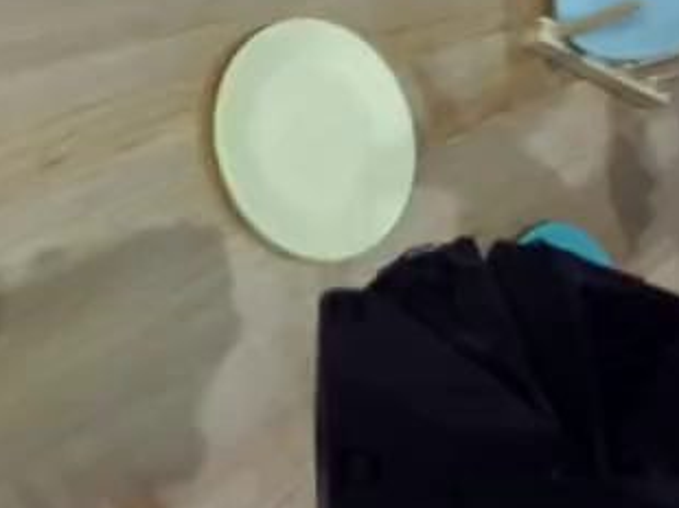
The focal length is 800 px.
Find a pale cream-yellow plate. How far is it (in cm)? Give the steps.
Position in the image: (314, 123)
Endpoints: (285, 20), (344, 256)
Apparent size = √((344 - 285)² + (256 - 20)²) = 243 px
True size ≈ 11.6 cm
Depth = focal length × true size / apparent size = 800 × 11.6 / 243 = 38.2 cm
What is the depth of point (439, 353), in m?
0.151
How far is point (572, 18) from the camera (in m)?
0.480
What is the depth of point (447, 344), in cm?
15.6
